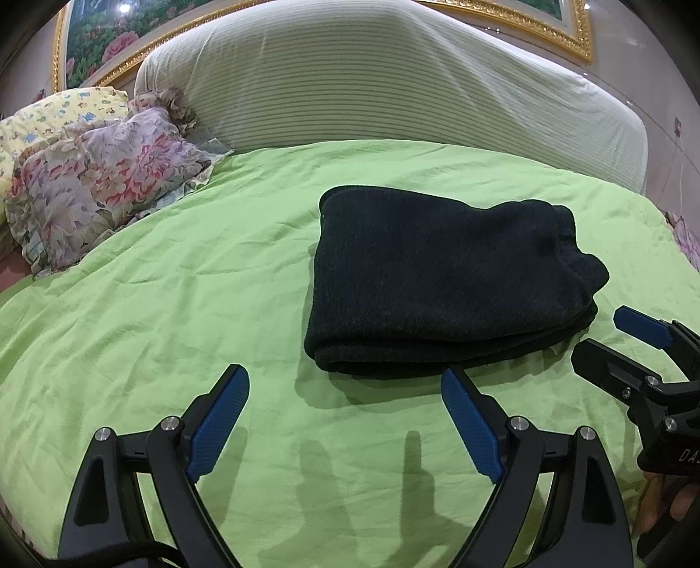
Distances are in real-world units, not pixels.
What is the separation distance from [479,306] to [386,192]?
0.415ft

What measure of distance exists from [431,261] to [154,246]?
0.339 meters

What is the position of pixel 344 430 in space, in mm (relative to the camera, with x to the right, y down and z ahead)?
(0, 81, 144)

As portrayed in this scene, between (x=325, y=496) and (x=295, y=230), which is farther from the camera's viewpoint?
(x=295, y=230)

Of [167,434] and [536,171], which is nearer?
[167,434]

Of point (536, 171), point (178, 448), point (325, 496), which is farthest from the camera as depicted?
point (536, 171)

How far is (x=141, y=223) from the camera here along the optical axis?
33.8 centimetres

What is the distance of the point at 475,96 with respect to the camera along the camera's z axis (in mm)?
389

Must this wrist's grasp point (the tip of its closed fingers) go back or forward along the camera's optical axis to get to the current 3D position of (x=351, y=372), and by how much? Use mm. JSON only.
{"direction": "forward", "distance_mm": 37}

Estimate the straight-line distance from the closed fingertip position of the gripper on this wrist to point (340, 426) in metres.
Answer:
0.047

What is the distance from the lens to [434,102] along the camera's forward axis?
0.409 metres

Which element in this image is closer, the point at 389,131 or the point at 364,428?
the point at 364,428

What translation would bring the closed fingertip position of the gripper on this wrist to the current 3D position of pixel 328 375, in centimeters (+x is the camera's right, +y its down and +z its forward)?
(-1.1, 1.9, 4.1)

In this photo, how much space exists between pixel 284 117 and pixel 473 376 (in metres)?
0.533

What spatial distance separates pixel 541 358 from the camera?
169 mm

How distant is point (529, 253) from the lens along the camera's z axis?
17.3 centimetres

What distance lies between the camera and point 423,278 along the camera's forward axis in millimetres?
166

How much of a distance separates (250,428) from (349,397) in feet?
0.213

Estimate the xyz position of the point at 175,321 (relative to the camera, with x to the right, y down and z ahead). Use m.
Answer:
(-0.150, 0.026, 0.202)

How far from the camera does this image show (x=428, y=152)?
0.443m

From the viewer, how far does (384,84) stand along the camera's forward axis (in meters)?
0.392

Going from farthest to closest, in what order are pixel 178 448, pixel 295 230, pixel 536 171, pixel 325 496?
pixel 536 171 > pixel 295 230 > pixel 325 496 > pixel 178 448

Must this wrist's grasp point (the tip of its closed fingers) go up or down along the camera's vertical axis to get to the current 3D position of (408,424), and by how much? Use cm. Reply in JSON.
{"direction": "down", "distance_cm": 4.4}

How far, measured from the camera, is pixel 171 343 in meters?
0.186

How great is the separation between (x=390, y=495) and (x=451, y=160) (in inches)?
19.85

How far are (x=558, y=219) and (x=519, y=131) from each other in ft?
1.351

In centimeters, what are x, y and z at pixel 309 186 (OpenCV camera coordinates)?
(-5.3, -15.9, 38.0)
